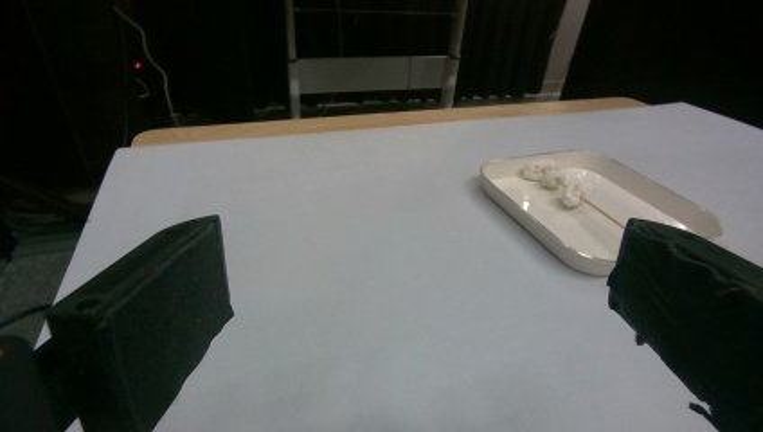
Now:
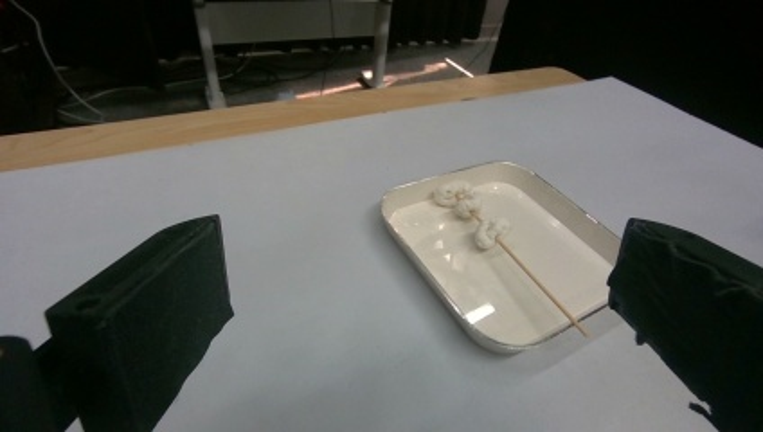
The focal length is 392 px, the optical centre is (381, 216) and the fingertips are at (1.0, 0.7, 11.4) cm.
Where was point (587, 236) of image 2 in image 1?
[669, 207]
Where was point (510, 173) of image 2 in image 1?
[590, 159]
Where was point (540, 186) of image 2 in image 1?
[619, 169]
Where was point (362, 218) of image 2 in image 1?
[461, 185]
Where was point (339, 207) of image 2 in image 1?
[442, 177]
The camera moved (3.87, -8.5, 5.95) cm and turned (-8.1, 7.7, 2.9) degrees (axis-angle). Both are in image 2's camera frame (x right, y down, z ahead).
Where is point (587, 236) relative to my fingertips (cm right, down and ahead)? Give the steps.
Same point in image 1: (669, 207)
Lens distortion: small
With the camera's turn undone = (669, 207) rotated by (8.1, -7.7, -2.9) degrees = (596, 142)
Shift in y = 142 − 236 = -94 px
Pixels from centre = 142 − 216 = -74 px
Depth = (focal length × move down − pixels from centre × move ahead) / shift = (392 × (-8.5) − (-74) × 5.95) / (-94) = (-3332 − (-440.3)) / (-94) = -2891.7 / (-94) = 30.8 cm
Right of the camera = (x − centre x) × depth / focal length = (587 − 381) × 30.8 / 392 = 16.2 cm
Down from the camera = (y − centre y) × depth / focal length = (236 − 216) × 30.8 / 392 = 1.6 cm
From the fingertips = (right, down, depth) − fingertips = (16.2, 1.6, 30.8) − (1.0, 0.7, 11.4) = (15.2, 0.9, 19.4) cm
Between the fingers? no
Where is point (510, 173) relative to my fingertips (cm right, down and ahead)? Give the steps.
Same point in image 1: (590, 159)
Lens distortion: small
With the camera's turn undone = (590, 159) rotated by (8.1, -7.7, -2.9) degrees = (527, 97)
Shift in y = 97 − 173 = -76 px
Pixels from centre = 97 − 216 = -119 px
Depth = (focal length × move down − pixels from centre × move ahead) / shift = (392 × (-8.5) − (-119) × 5.95) / (-76) = (-3332 − (-708.05)) / (-76) = -2623.95 / (-76) = 34.5 cm
Right of the camera = (x − centre x) × depth / focal length = (510 − 381) × 34.5 / 392 = 11.4 cm
Down from the camera = (y − centre y) × depth / focal length = (173 − 216) × 34.5 / 392 = -3.8 cm
From the fingertips = (right, down, depth) − fingertips = (11.4, -3.8, 34.5) − (1.0, 0.7, 11.4) = (10.4, -4.5, 23.1) cm
Between the fingers? no
